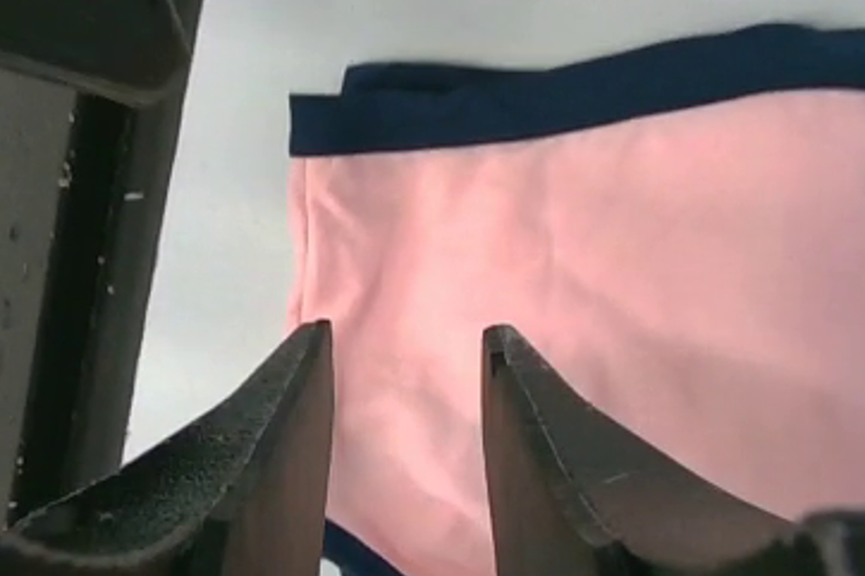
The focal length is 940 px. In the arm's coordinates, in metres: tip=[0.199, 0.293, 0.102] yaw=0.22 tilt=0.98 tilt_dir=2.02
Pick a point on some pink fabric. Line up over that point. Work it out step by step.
Pink fabric: at (706, 264)
Going straight down, the gripper lands at: (523, 325)
Offset right in the image ≈ 0.044 m
Offset up in the image ≈ 0.015 m
Image right, in the arm's axes = (cos(yaw), sin(yaw)) = (cos(0.22), sin(0.22)) = (0.976, 0.218)
Image up, in the arm's axes = (-sin(yaw), cos(yaw)) = (-0.218, 0.976)
Move = offset right × image right + offset up × image up = 0.044 × (0.976, 0.218) + 0.015 × (-0.218, 0.976) = (0.040, 0.024) m
New position = tip + move = (0.199, 0.293) + (0.040, 0.024) = (0.239, 0.317) m
Distance to move = √(0.040² + 0.024²) = 0.047 m
Lined up before the move (within 0.02 m)? 0.047 ≥ 0.02, so no
